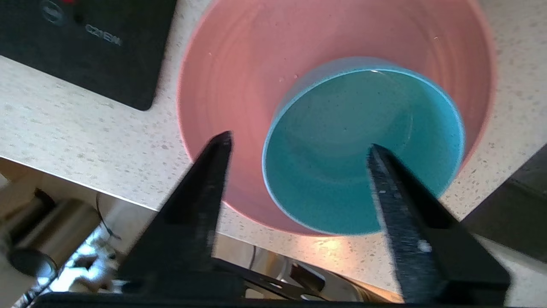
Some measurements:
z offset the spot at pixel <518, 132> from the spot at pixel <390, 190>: 106 mm.
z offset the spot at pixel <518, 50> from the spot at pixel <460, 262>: 108 mm.
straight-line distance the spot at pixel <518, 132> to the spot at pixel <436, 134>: 101 mm.
